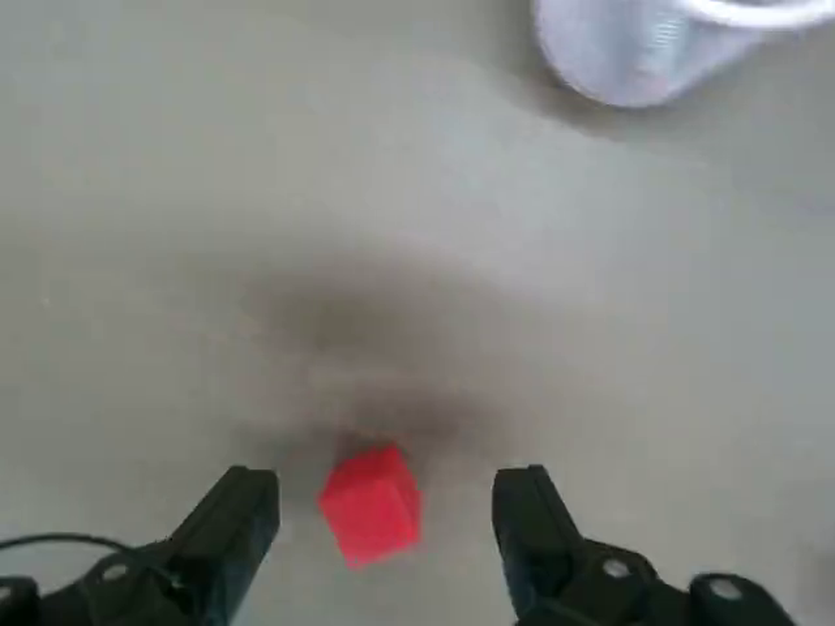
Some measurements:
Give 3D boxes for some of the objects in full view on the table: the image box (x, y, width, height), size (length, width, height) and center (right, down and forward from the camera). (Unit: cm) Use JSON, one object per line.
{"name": "red cube", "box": [320, 445, 100, 122], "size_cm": [3.9, 3.8, 3.7], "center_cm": [-1.9, 8.7, 23.8]}

